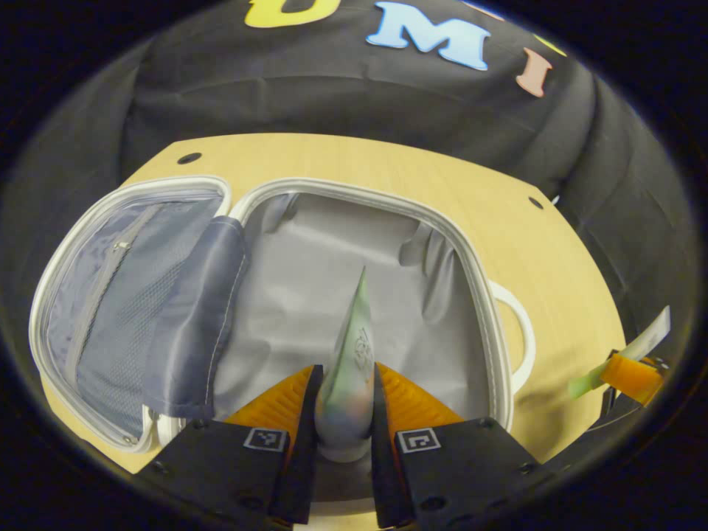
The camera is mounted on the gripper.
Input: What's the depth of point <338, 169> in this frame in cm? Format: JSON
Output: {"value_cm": 45.6}
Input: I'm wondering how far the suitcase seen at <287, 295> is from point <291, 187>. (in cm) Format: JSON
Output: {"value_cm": 13.6}
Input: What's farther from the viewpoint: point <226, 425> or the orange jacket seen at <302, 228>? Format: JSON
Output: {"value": null}
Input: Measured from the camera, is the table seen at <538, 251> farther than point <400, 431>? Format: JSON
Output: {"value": true}
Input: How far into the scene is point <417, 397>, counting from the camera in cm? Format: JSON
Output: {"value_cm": 9.7}
